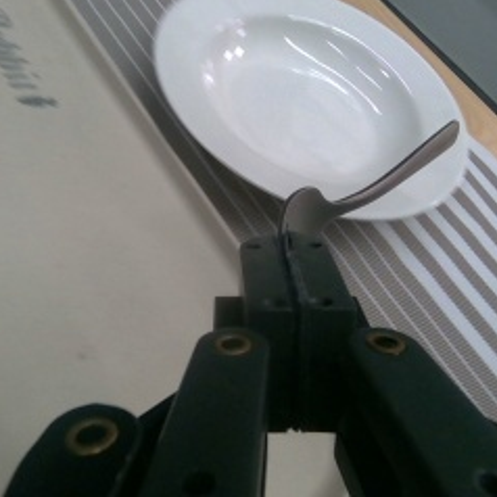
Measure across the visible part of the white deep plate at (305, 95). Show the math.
Physical span ≈ 20.4 cm
Edges: (159, 24), (462, 175)
Span in the image = sqrt((462 - 159)^2 + (175 - 24)^2) = 339 px
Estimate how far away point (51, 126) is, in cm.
24.7
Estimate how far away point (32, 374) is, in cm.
18.3
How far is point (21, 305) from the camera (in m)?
0.20
